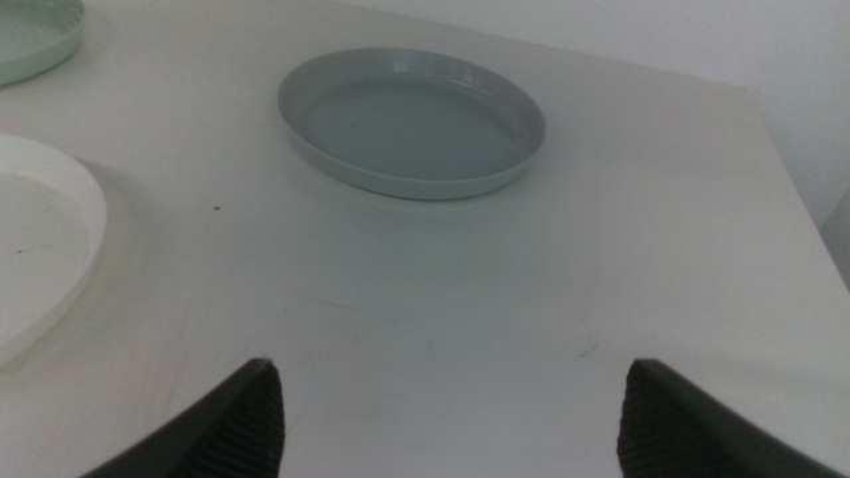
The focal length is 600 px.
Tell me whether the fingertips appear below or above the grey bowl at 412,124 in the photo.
In the photo, the fingertips are below the grey bowl at 412,124.
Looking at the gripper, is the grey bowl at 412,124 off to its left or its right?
The answer is left.
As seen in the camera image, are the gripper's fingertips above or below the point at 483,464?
The gripper's fingertips appear above the point at 483,464 in the camera image.
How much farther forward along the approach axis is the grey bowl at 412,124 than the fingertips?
Close to 337 mm.
